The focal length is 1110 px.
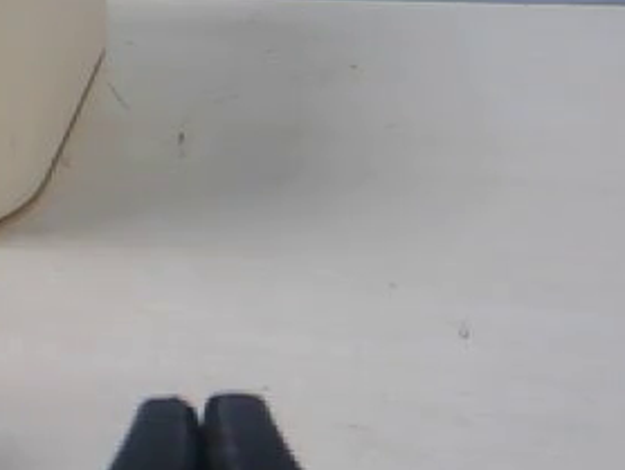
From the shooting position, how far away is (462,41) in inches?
25.20

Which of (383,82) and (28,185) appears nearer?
(28,185)

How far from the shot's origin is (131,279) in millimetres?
448

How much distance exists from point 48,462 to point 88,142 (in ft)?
0.683

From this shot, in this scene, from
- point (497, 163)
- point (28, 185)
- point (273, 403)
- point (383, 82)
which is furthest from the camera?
point (383, 82)

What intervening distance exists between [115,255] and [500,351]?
160mm

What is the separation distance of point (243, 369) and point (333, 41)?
11.11 inches

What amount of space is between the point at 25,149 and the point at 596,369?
0.809 feet

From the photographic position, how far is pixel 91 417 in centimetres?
38.5

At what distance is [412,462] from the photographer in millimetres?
375

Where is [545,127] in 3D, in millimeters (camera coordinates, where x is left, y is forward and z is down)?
(-114, 561, -54)

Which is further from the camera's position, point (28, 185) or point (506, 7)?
point (506, 7)

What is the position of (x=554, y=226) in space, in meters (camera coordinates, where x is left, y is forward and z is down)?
(-0.103, 0.492, -0.004)

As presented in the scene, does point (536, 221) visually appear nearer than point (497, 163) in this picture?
Yes

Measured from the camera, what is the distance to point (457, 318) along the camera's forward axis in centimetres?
43.7

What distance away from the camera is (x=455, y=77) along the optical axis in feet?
1.982

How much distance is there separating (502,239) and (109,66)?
0.808ft

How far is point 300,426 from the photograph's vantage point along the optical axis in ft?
1.267

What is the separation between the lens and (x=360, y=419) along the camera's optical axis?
391 millimetres

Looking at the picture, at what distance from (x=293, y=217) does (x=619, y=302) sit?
0.451ft

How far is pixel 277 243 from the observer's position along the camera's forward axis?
47.2cm

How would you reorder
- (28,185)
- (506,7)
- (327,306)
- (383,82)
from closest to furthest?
1. (327,306)
2. (28,185)
3. (383,82)
4. (506,7)

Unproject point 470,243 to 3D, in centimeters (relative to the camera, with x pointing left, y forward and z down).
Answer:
(-6.6, 47.7, 0.4)
